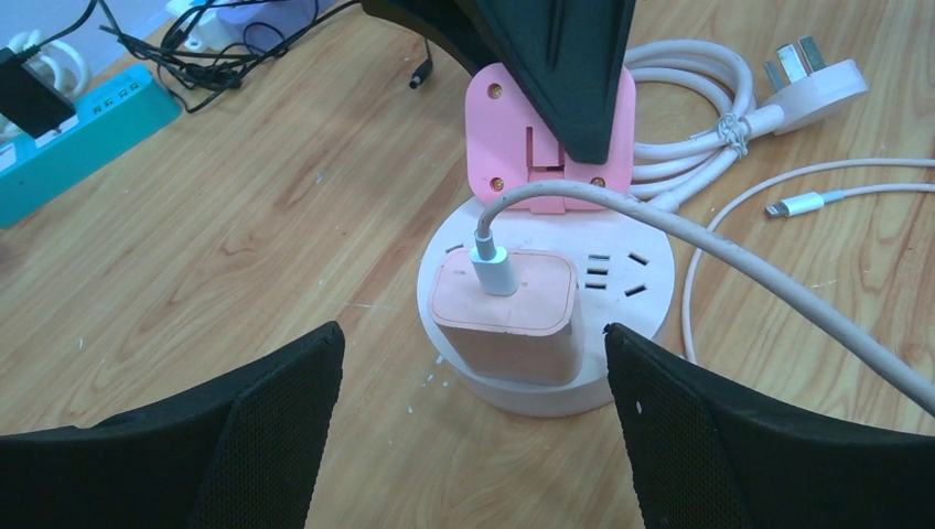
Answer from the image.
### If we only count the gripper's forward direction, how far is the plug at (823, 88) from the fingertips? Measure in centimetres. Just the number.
10.2

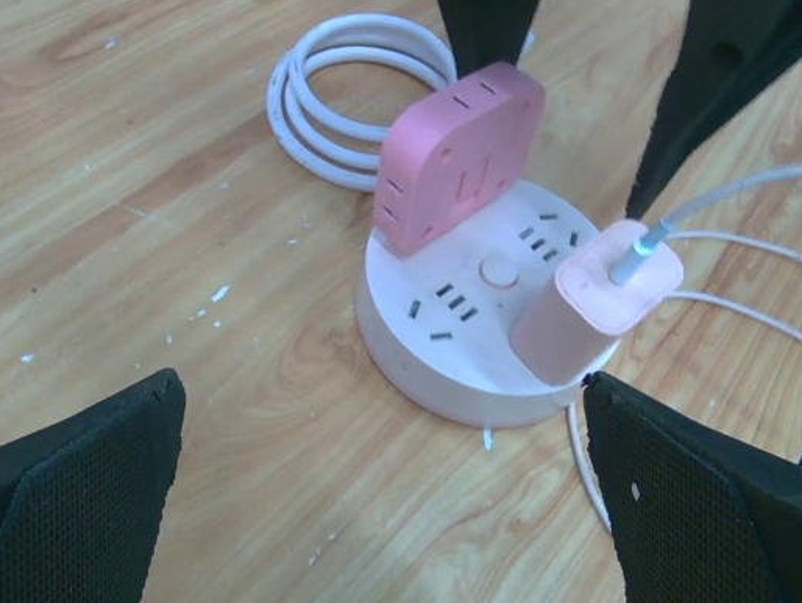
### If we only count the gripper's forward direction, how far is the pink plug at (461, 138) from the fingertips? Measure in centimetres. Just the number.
9.2

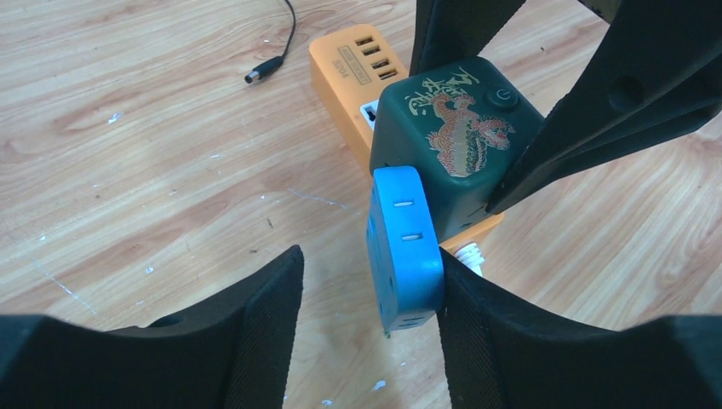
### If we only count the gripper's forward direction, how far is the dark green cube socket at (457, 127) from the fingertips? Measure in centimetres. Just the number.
3.1

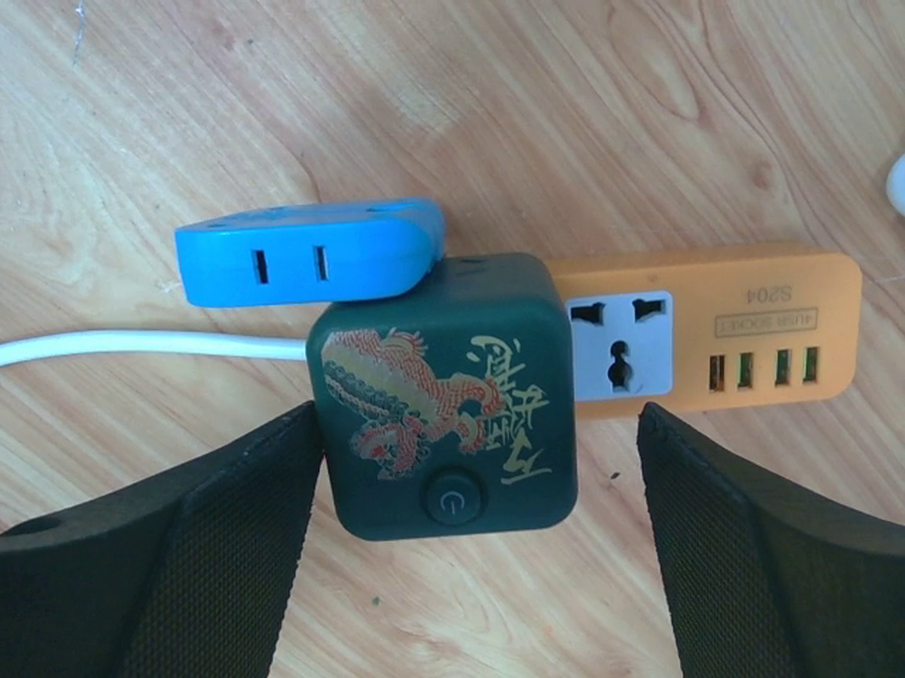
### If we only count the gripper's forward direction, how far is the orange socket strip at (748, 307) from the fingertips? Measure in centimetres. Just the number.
5.0

